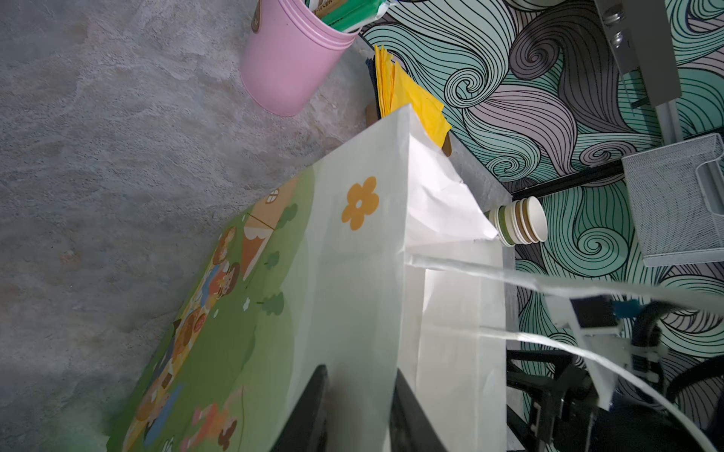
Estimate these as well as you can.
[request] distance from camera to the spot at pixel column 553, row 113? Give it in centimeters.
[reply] 67.2 centimeters
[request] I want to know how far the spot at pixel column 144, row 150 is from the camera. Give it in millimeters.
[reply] 279 millimeters
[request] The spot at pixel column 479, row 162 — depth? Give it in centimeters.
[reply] 79.7 centimeters
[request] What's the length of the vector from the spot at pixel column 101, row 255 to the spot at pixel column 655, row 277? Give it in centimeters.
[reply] 104.8 centimeters
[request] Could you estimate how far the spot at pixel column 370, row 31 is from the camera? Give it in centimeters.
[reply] 58.3 centimeters
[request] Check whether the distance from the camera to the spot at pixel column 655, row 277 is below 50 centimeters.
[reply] No
